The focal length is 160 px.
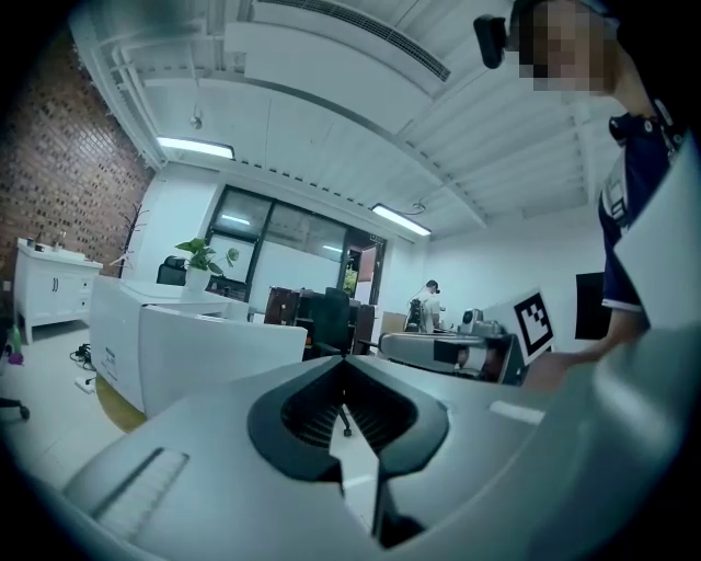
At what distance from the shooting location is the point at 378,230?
3.396 meters

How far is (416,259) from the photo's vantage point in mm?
3525

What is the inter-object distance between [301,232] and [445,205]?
102.52 inches

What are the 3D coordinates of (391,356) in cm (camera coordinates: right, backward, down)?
(4.3, -15.4, 7.7)

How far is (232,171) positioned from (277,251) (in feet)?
5.181

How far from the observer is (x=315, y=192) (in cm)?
269.2

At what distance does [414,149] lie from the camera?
1588 mm

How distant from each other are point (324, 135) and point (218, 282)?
264.8cm

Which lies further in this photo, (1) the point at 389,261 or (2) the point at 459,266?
(1) the point at 389,261

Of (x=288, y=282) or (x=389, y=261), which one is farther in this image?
(x=389, y=261)

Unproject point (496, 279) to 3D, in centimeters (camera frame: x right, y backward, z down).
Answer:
(236.8, -213.1, 0.0)

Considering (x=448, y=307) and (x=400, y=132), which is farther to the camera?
(x=448, y=307)

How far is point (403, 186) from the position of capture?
7.588ft

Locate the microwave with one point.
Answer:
(122, 328)

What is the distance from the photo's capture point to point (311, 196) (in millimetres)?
2664

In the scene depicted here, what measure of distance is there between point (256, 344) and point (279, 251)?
275.9 centimetres

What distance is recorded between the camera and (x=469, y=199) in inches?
83.18

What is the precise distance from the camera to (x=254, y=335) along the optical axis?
304mm
